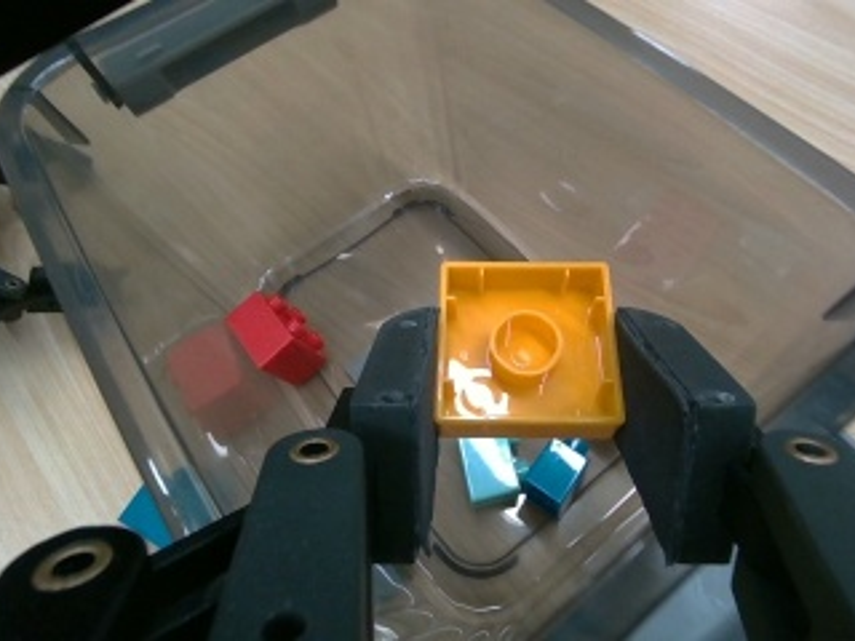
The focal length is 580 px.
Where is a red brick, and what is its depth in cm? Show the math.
Location: (276, 335)
Opposite edges: (241, 303), (313, 374)
Size in the image = sqrt((313 - 241)**2 + (374 - 303)**2) = 101 px
Actual size ~ 4.3 cm
Depth = focal length * actual size / size in the image = 580 * 4.3 / 101 = 24.7 cm
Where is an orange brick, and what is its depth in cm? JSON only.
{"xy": [530, 348], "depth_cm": 9.7}
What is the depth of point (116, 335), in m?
0.134
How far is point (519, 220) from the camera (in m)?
0.292
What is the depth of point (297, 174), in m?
0.275
